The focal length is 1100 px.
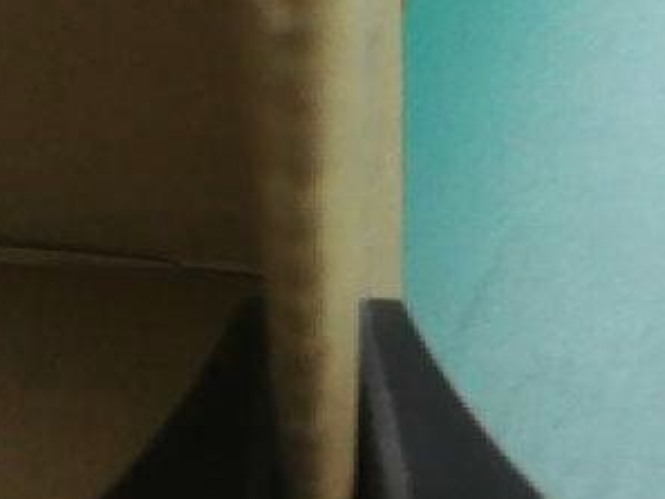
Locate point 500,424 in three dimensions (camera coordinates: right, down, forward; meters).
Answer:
(0.038, 0.039, 0.262)

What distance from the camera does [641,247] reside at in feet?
0.929

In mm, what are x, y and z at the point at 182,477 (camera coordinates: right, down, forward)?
(-11, 17, 86)

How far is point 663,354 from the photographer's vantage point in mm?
268

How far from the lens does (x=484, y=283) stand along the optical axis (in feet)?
0.922

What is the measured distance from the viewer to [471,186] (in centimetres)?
29.7

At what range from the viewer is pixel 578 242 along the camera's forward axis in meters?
0.285

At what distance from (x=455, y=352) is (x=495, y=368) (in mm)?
10

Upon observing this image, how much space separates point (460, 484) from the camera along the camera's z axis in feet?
0.279

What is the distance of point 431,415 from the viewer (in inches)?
3.75

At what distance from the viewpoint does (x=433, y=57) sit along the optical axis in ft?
1.056

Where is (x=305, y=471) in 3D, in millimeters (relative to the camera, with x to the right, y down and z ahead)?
(-2, 17, 92)

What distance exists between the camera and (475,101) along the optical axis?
313 millimetres
